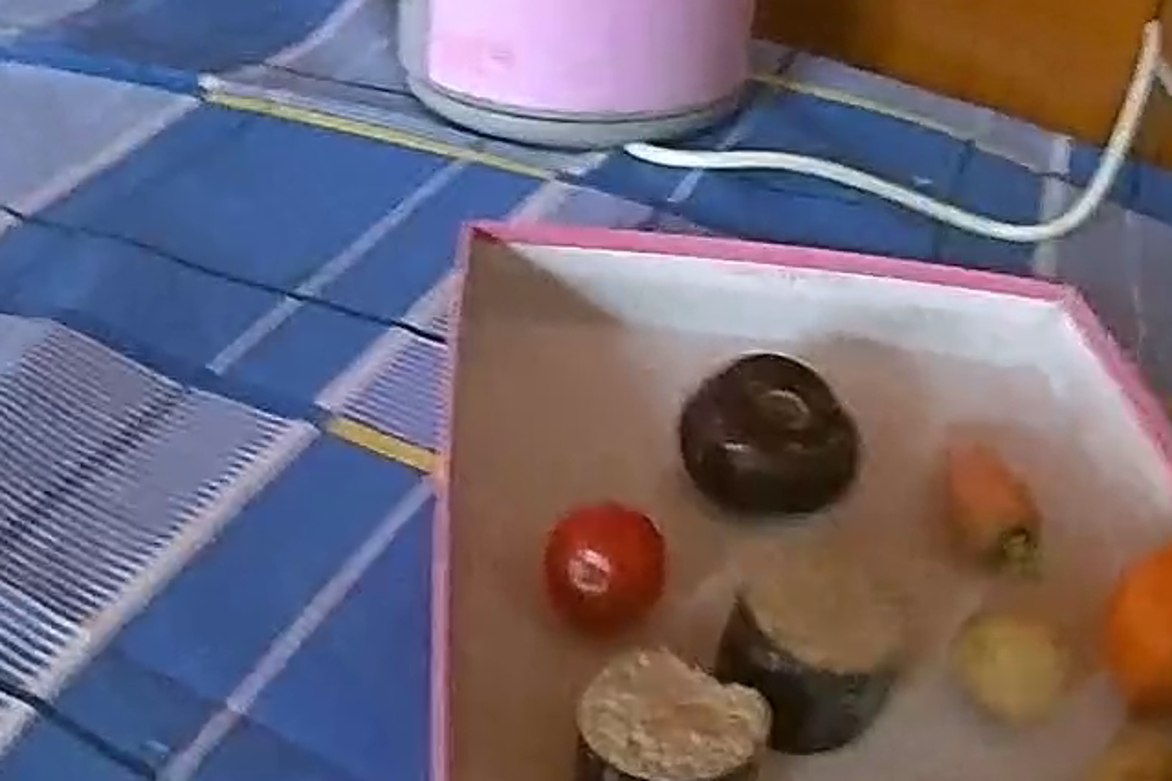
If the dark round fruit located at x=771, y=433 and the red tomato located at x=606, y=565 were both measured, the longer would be the dark round fruit.
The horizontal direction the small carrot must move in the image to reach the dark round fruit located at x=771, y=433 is left.
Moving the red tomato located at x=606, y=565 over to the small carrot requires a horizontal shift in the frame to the right.
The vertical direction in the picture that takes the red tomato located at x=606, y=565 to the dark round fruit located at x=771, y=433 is up.
